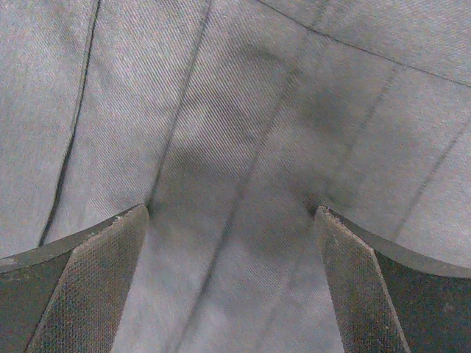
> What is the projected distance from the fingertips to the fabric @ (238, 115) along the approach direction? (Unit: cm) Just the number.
2.6
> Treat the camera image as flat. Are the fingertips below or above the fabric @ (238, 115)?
below
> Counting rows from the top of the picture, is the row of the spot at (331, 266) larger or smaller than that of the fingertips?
larger
